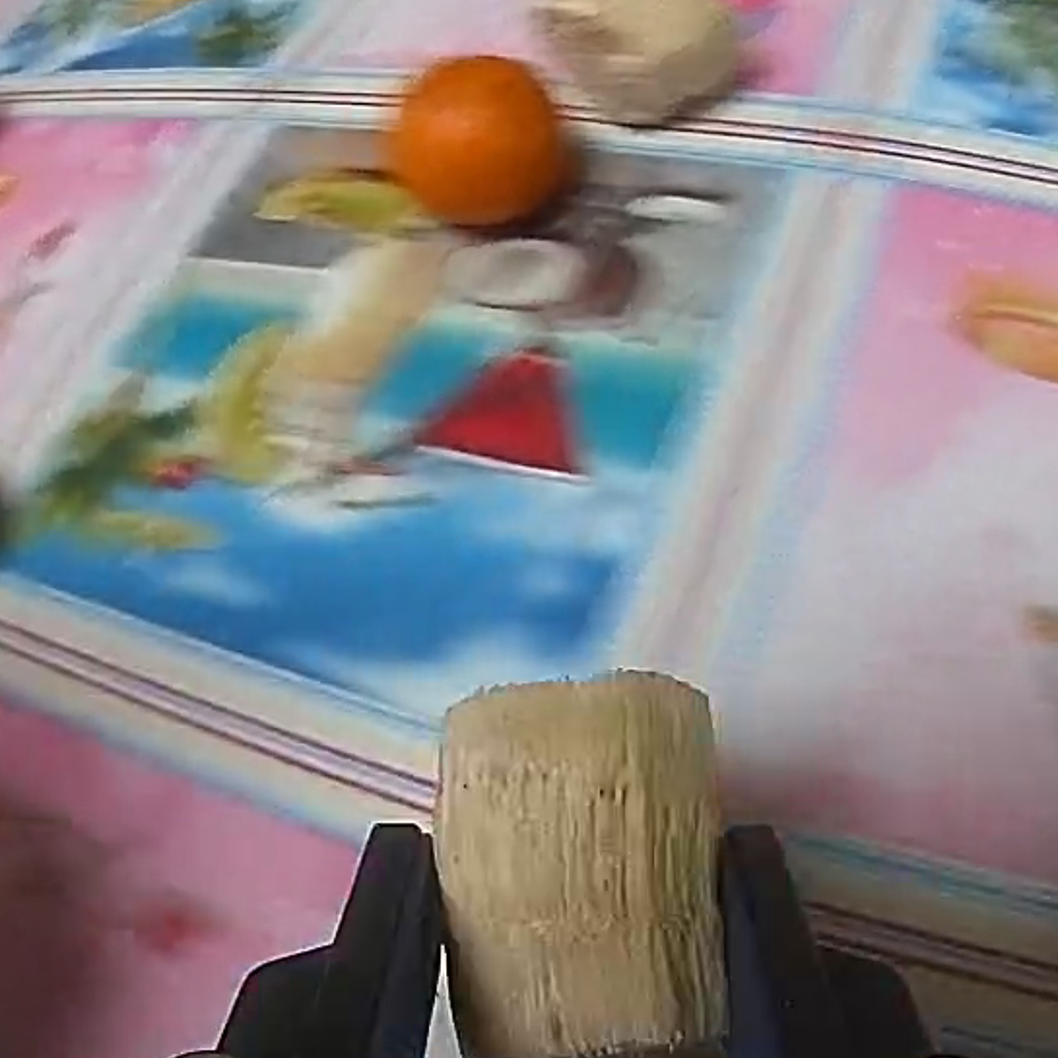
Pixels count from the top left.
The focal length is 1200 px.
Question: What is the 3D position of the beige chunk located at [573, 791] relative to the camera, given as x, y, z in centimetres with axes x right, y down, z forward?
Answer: 0.1, 2.2, 10.8

